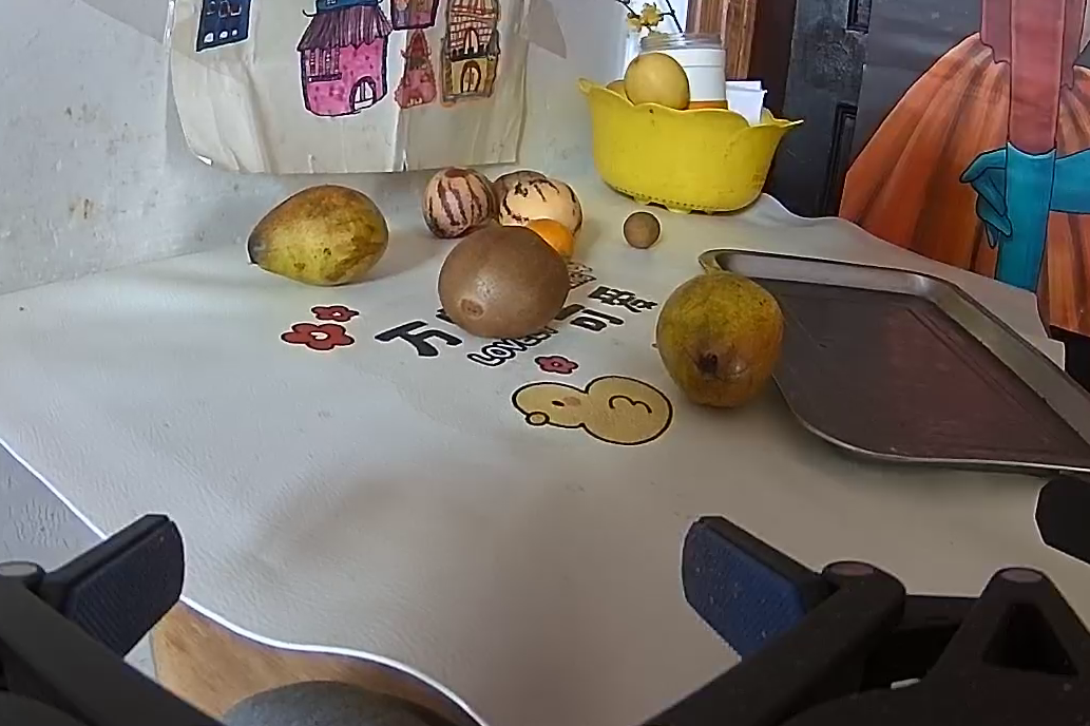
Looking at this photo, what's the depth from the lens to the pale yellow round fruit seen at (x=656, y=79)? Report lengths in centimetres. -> Somewhere near 61.2cm.
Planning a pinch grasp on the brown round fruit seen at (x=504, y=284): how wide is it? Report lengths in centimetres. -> Just about 6.1cm.
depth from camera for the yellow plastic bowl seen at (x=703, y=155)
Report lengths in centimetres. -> It's 63.5cm away.
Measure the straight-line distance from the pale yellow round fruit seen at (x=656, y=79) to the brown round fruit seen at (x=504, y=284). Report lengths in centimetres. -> Around 36.3cm, point to point.
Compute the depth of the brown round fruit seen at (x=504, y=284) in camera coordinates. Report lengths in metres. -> Around 0.346m.
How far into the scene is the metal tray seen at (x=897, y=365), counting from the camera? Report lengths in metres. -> The metal tray seen at (x=897, y=365) sits about 0.379m away.
